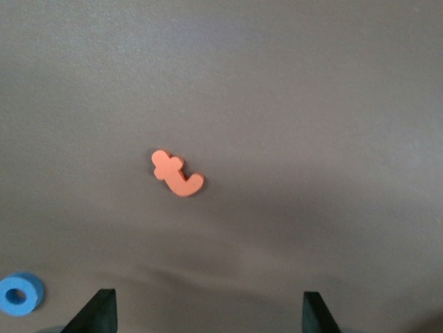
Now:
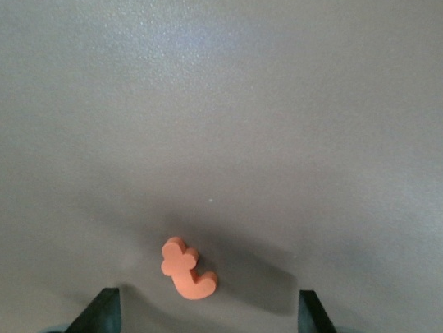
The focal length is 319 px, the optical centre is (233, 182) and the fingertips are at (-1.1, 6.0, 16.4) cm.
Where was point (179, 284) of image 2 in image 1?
[171, 183]
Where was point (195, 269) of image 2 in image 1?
[182, 170]
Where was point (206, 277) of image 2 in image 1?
[193, 175]
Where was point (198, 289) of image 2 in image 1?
[188, 185]
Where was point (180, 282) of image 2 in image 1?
[171, 182]
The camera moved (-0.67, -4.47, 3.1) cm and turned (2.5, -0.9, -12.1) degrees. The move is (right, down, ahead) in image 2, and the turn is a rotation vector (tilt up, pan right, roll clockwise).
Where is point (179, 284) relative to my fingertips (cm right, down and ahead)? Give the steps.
Match in image 1: (171, 183)
Lens distortion: small
Corrected for the turn = (171, 183) rotated by (-2.5, 0.9, 12.1) degrees = (176, 184)
Shift in y = 184 − 284 = -100 px
Pixels from centre = 184 − 182 = 2 px
Depth = (focal length × move down − pixels from centre × move ahead) / shift = (319 × (-4.47) − 2 × 3.1) / (-100) = (-1425.93 − 6.2) / (-100) = -1432.13 / (-100) = 14.3 cm
Right of the camera = (x − centre x) × depth / focal length = (179 − 233) × 14.3 / 319 = -2.4 cm
Down from the camera = (y − centre y) × depth / focal length = (284 − 182) × 14.3 / 319 = 4.6 cm
From the fingertips = (right, down, depth) − fingertips = (-2.4, 4.6, 14.3) − (-1.1, 6.0, 16.4) = (-1.3, -1.4, -2.1) cm
Would closing now pinch that exact spot? maybe
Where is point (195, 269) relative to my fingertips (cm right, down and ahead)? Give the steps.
Match in image 1: (182, 170)
Lens distortion: small
Corrected for the turn = (182, 170) rotated by (-2.5, 0.9, 12.1) degrees = (189, 174)
Shift in y = 174 − 269 = -95 px
Pixels from centre = 174 − 182 = -8 px
Depth = (focal length × move down − pixels from centre × move ahead) / shift = (319 × (-4.47) − (-8) × 3.1) / (-95) = (-1425.93 − (-24.8)) / (-95) = -1401.13 / (-95) = 14.7 cm
Right of the camera = (x − centre x) × depth / focal length = (195 − 233) × 14.7 / 319 = -1.8 cm
Down from the camera = (y − centre y) × depth / focal length = (269 − 182) × 14.7 / 319 = 4.0 cm
From the fingertips = (right, down, depth) − fingertips = (-1.8, 4.0, 14.7) − (-1.1, 6.0, 16.4) = (-0.7, -2.0, -1.7) cm
Would closing now pinch that exact spot? no
